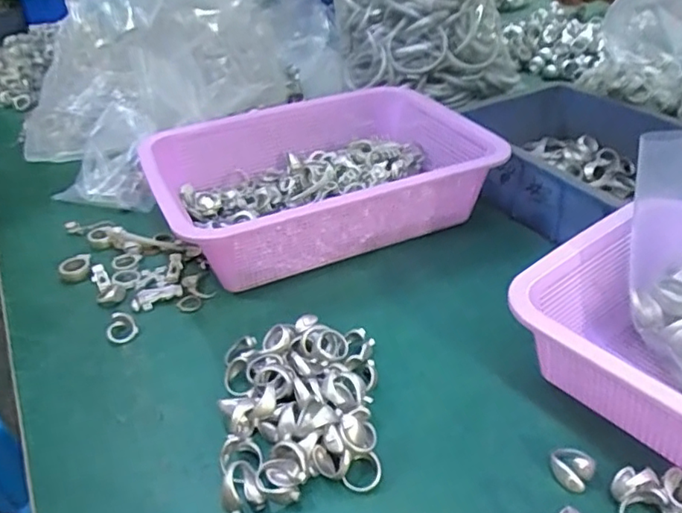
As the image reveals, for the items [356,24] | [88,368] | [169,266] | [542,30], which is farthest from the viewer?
[542,30]

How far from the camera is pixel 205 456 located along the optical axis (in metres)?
0.36

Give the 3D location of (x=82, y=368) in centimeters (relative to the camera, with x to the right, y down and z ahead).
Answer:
(-19.1, 8.3, 42.9)

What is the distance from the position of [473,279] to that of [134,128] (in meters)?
0.38

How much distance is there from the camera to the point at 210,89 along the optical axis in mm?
697

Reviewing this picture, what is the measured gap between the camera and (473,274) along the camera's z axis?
0.51 meters

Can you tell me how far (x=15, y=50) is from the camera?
43.96 inches

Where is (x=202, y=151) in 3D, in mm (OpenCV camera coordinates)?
(-140, -106, 590)

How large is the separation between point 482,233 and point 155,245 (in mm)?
309

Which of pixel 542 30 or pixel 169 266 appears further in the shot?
pixel 542 30

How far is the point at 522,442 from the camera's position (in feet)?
1.17

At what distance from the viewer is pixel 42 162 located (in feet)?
2.15

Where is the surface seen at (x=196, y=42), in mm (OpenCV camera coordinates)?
(-170, -251, 682)

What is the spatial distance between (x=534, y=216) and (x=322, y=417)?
0.31 meters

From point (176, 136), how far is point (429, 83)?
0.31 meters

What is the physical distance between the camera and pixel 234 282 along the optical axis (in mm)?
477

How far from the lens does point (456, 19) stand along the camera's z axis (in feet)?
2.25

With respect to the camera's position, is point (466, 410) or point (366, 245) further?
point (366, 245)

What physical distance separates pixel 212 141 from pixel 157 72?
0.378ft

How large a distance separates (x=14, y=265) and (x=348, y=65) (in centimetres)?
47.6

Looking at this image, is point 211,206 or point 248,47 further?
point 248,47

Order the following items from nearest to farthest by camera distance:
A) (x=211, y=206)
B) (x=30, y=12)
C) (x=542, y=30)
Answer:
(x=211, y=206), (x=542, y=30), (x=30, y=12)

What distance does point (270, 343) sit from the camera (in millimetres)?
416
